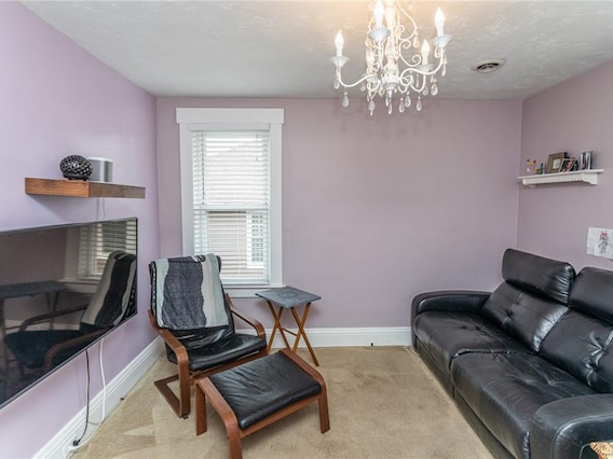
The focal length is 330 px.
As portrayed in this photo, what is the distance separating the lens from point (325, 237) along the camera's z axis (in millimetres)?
3365

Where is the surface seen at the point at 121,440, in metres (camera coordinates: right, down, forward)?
(-1.14, 1.31, 2.11)

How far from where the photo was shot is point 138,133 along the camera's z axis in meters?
2.89

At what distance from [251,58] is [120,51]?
0.83m

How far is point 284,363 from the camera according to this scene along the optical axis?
230 centimetres

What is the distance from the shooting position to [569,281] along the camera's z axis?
89.4 inches

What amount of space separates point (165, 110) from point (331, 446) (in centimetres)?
312

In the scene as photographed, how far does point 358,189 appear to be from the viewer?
10.9ft

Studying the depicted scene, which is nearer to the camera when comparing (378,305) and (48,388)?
(48,388)

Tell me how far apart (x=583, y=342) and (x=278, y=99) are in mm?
3010

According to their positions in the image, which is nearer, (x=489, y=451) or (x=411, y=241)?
(x=489, y=451)

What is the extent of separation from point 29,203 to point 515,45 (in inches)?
115

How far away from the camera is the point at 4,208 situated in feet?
5.24

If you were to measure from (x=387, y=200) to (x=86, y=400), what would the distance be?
9.40ft

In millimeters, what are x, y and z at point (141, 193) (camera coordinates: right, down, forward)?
(-1144, -252, 2366)

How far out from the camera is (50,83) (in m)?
1.87

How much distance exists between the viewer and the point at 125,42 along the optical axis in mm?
2073

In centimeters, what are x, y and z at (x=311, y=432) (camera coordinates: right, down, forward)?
(3, 130, 213)

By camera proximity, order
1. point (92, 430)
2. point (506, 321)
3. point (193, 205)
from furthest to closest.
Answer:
point (193, 205) → point (506, 321) → point (92, 430)

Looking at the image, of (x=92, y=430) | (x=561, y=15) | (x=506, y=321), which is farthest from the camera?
(x=506, y=321)

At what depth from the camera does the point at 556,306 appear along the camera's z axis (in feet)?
7.53

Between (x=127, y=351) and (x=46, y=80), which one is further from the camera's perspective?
(x=127, y=351)

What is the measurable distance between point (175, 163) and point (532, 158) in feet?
11.2
